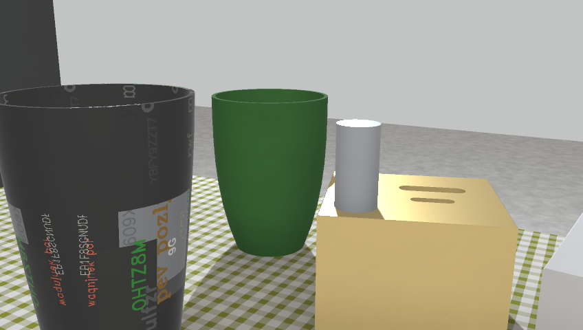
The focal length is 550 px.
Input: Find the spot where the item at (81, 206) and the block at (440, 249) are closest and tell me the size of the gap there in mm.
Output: 62 millimetres
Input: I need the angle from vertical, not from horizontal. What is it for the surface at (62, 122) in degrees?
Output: 3°
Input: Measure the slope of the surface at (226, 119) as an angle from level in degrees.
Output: 90°
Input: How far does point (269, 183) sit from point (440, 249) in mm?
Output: 137 millimetres
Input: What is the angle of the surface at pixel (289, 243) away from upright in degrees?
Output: 19°
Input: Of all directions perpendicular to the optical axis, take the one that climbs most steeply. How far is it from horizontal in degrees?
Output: 76°
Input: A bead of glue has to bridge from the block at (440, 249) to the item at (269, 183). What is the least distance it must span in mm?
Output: 24 millimetres
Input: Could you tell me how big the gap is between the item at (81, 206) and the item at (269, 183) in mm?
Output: 83 millimetres
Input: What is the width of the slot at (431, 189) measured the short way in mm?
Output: 10 millimetres
